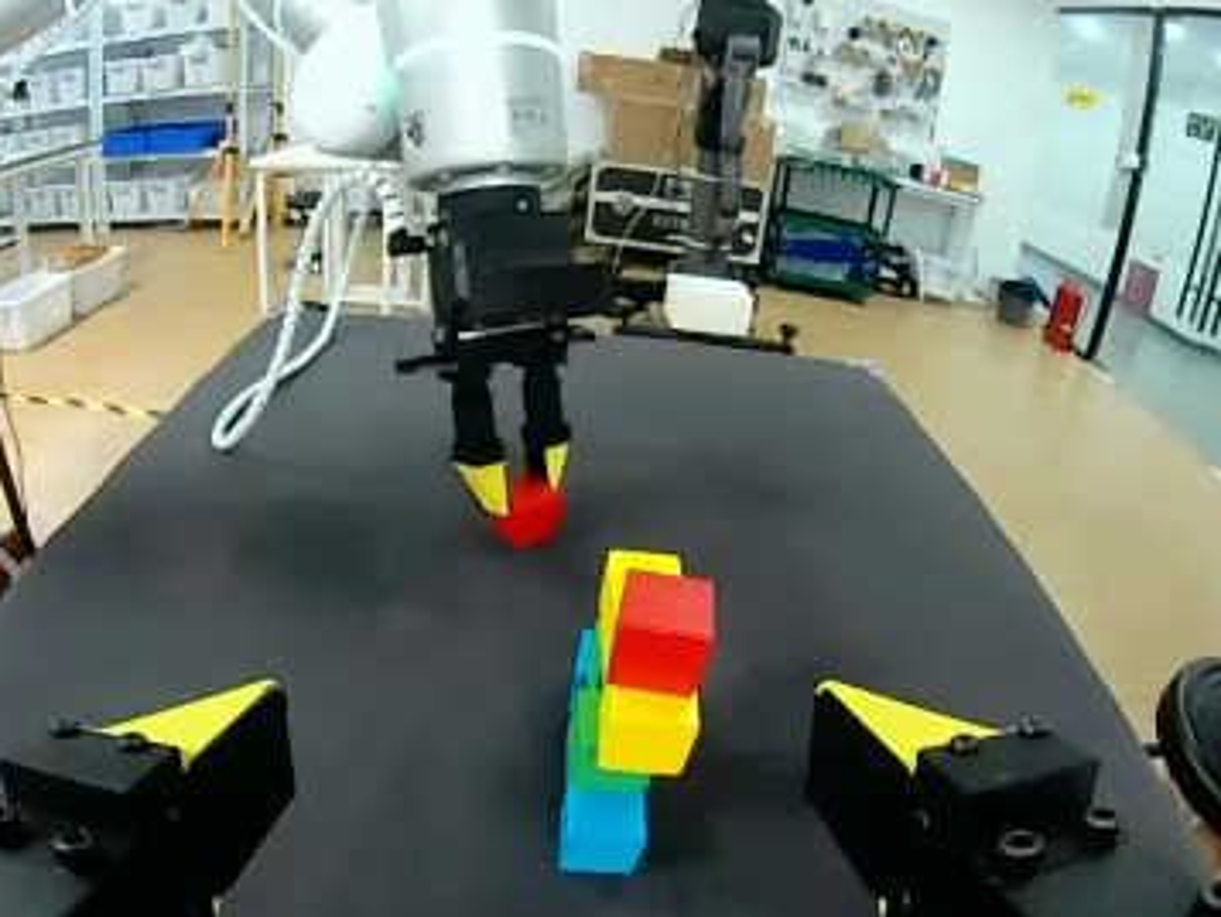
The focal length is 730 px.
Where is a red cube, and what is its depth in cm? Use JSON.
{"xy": [665, 621], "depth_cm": 22.2}
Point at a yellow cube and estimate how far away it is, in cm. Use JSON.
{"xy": [648, 730], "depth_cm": 22.6}
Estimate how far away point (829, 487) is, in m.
0.536
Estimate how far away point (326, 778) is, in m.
0.274
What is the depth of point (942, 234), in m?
4.296
